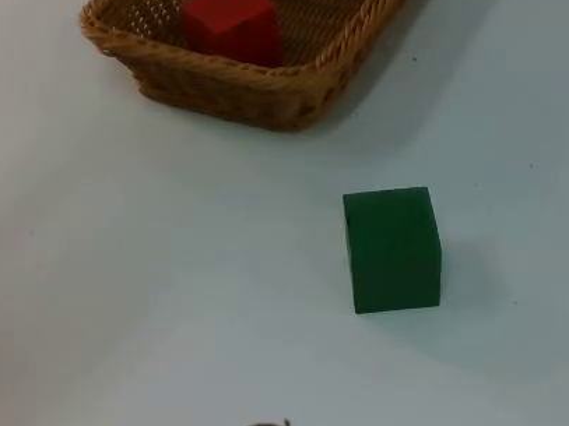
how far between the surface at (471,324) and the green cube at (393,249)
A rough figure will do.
roughly 7 centimeters

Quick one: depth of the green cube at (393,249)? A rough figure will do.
roughly 45 centimeters

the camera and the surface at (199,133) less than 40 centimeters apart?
nope

